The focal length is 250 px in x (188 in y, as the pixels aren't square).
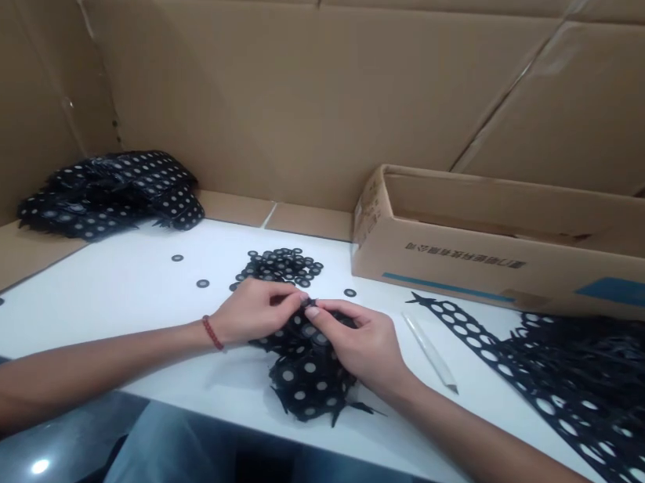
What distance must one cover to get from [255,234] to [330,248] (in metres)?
0.158

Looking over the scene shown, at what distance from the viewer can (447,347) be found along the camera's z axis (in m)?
0.359

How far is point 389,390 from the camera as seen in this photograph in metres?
0.222

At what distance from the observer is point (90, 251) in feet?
1.112

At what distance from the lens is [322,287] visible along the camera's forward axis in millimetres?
400

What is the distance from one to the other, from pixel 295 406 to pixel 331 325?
10.1 centimetres

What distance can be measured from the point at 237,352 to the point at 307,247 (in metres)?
0.288

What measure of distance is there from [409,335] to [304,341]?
0.551 feet

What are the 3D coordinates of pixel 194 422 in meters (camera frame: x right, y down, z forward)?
(-0.192, 0.369, 0.328)

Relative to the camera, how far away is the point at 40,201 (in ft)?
1.022

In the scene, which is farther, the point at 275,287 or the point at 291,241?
the point at 291,241

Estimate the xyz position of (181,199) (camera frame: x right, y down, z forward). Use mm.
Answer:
(-271, -109, 434)

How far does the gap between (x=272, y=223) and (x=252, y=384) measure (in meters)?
0.403

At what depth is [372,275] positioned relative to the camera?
443mm

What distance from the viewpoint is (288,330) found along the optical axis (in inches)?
9.91

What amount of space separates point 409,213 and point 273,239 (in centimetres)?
34.3

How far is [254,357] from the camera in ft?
0.872

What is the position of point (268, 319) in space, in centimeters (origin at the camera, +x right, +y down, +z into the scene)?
(-5.1, 9.8, 22.6)

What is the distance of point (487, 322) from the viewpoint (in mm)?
422
